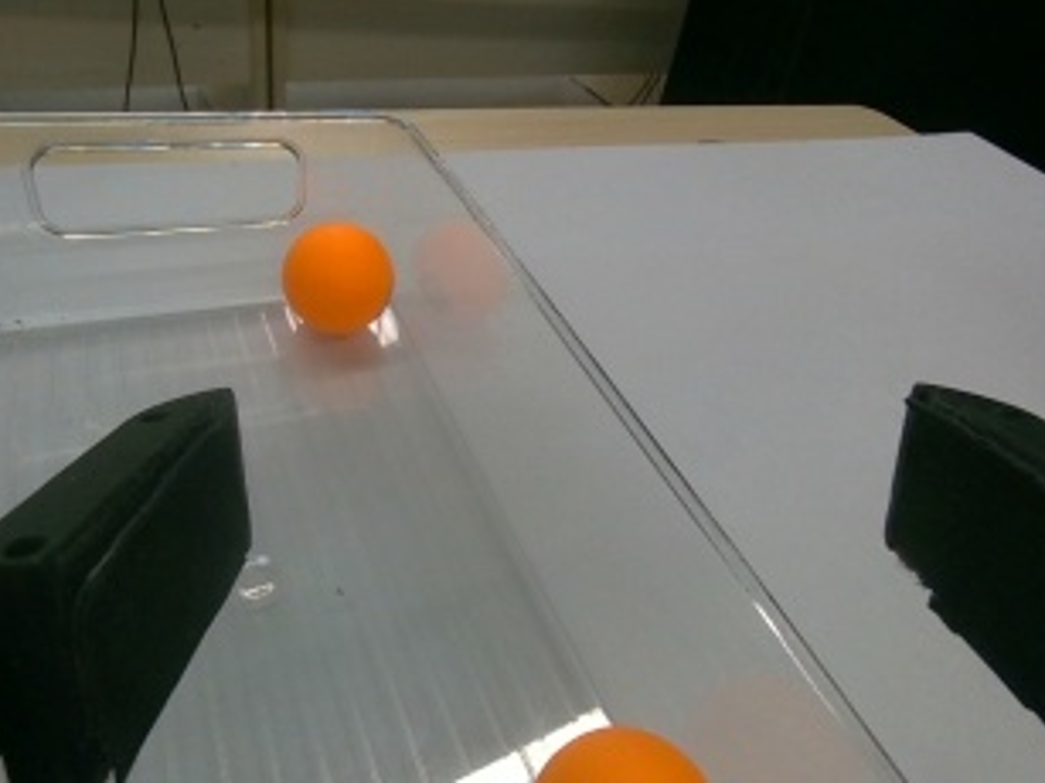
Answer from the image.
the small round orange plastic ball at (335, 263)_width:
3.9 centimetres.
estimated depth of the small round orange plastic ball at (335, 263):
26.1 centimetres.
